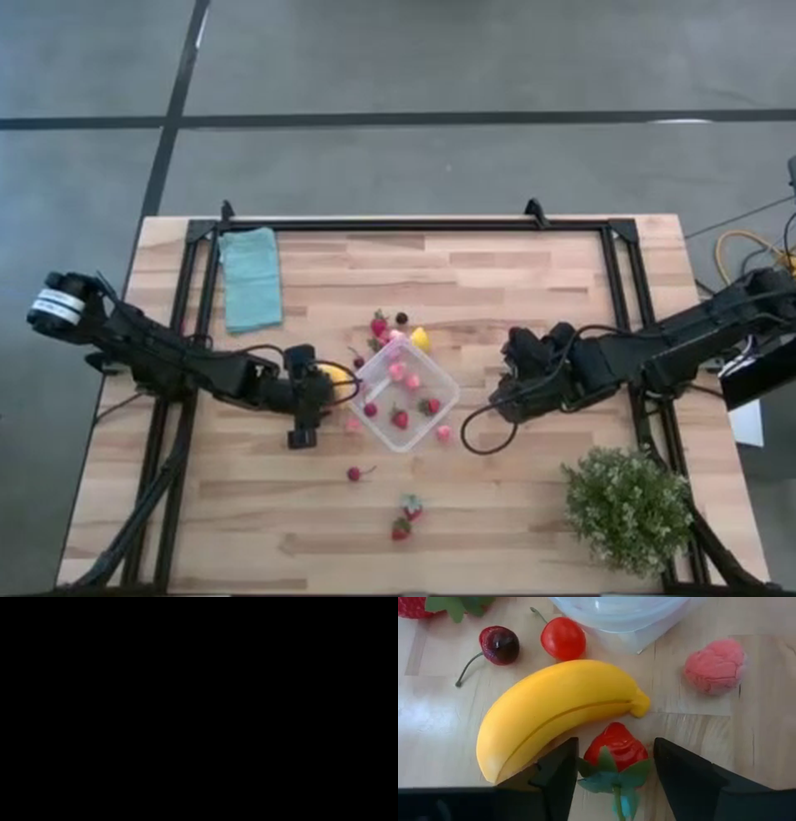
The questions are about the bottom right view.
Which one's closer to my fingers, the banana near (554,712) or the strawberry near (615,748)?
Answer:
strawberry
